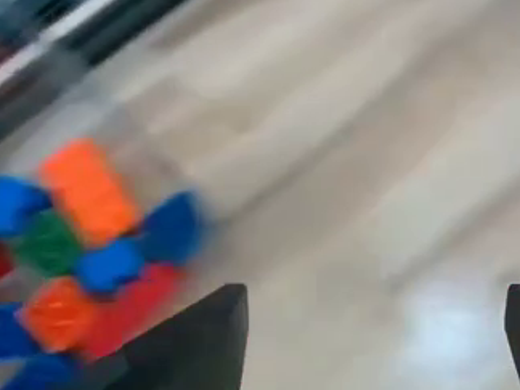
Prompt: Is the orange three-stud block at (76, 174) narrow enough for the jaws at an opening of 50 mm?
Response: Yep

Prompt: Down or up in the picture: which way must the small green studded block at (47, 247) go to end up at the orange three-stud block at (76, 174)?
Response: up

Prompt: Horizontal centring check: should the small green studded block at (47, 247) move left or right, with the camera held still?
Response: right

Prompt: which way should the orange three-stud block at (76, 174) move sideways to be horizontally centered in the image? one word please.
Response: right

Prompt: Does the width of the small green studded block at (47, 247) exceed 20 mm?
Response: Yep

